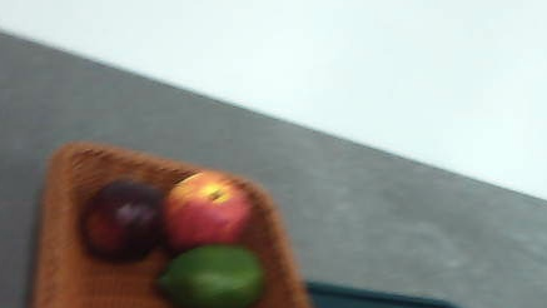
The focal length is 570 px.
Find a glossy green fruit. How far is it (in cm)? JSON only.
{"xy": [214, 279], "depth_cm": 43.4}
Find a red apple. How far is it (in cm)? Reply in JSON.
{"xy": [209, 210], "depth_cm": 46.5}
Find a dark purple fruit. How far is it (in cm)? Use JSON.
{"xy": [122, 220], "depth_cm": 43.3}
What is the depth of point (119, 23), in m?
0.716
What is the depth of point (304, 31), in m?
0.789
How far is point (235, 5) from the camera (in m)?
0.739
